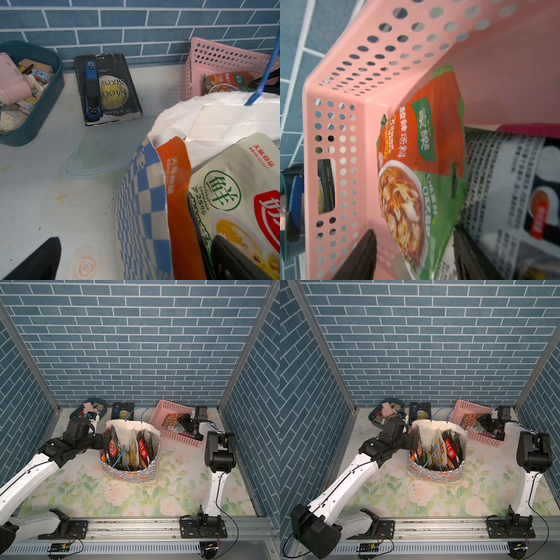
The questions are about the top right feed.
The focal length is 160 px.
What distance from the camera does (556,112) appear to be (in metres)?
0.100

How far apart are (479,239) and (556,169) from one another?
4.9 centimetres

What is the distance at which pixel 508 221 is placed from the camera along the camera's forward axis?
0.251 feet

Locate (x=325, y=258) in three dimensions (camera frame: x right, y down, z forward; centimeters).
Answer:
(-12.5, 14.4, 19.3)

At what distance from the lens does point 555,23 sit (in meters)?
0.103

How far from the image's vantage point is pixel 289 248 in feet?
1.391

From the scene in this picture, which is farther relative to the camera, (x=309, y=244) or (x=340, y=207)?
(x=340, y=207)

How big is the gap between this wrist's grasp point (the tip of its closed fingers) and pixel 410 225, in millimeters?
20

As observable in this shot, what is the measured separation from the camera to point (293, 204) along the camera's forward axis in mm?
358

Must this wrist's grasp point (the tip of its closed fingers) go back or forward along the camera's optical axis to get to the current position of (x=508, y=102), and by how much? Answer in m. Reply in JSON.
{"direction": "forward", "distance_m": 0.025}

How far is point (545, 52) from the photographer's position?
10.5 centimetres

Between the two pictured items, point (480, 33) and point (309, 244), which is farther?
point (309, 244)

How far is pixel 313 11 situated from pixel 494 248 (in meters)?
0.246

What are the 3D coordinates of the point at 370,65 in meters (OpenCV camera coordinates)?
(-0.048, -0.066, 0.150)

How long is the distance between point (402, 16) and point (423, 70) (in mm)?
63

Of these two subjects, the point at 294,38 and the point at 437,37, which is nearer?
the point at 437,37

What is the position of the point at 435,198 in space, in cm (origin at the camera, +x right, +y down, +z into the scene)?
(0.9, 3.4, 9.7)

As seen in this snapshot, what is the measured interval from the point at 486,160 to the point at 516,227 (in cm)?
3.2

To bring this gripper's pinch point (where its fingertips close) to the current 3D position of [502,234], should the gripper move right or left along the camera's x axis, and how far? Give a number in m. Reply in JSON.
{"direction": "right", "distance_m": 0.045}

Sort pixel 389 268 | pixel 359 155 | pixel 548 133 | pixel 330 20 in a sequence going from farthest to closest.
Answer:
pixel 359 155, pixel 389 268, pixel 330 20, pixel 548 133

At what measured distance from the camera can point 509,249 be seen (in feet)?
0.245

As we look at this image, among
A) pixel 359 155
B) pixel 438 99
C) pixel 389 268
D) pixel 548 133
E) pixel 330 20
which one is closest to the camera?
pixel 548 133

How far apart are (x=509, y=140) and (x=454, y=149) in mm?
28

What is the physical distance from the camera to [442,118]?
101 mm

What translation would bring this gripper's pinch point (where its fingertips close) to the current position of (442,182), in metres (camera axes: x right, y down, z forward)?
(0.018, -0.030, 0.001)

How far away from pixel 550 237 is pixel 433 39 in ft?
0.422

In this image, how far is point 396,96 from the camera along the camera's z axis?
0.202 metres
